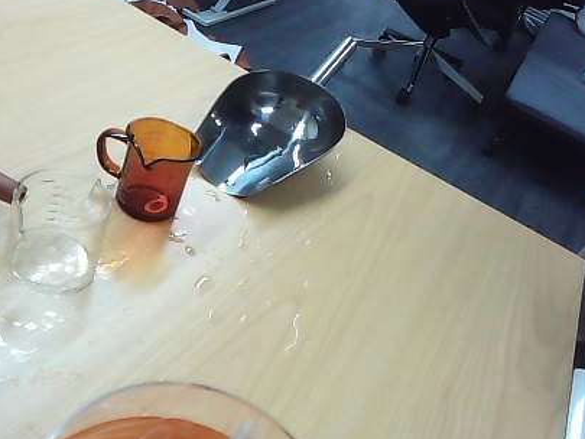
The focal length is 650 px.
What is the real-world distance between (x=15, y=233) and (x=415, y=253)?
343mm

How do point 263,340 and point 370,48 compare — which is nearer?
point 263,340

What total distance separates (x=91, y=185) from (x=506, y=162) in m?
2.352

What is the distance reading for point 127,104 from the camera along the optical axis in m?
0.626

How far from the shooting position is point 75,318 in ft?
1.320

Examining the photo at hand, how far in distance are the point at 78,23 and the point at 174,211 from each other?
333 mm

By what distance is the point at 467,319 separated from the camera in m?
0.549

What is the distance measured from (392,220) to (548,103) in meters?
2.065

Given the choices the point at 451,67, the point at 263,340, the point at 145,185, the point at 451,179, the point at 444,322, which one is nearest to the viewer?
the point at 263,340

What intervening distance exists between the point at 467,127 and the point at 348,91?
518mm

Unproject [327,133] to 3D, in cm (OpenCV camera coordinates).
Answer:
(3.3, -8.3, 64.0)

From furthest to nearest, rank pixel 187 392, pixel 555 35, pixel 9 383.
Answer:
pixel 555 35
pixel 187 392
pixel 9 383

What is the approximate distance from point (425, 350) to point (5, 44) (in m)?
0.484

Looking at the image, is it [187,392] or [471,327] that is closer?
[187,392]

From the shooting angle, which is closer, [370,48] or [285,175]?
[285,175]

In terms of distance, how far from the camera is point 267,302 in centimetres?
47.9

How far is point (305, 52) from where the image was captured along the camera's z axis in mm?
2869

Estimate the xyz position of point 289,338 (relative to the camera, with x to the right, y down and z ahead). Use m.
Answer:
(-0.002, 0.084, 0.459)

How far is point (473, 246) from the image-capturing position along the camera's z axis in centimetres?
64.7

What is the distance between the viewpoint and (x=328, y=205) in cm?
61.4

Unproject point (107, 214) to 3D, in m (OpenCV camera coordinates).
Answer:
(-0.140, -0.004, 0.487)

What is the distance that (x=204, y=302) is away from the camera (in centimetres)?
45.5

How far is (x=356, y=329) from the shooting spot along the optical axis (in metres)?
0.491
